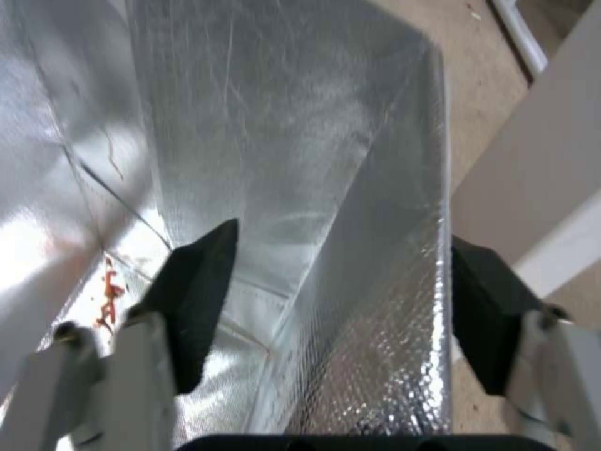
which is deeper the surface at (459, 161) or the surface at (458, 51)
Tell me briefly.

The surface at (458, 51), by depth.

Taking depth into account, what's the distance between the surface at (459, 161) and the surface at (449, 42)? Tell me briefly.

I get 0.326 m.

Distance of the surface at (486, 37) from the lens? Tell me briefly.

The camera is 0.794 m from the surface at (486, 37).

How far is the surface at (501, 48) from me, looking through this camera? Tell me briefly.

Maybe 0.788 m.

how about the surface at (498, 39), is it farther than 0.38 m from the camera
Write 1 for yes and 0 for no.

1

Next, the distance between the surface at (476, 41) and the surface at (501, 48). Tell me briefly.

My estimate is 0.088 m.

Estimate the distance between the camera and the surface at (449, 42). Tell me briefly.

It's roughly 0.712 m from the lens.

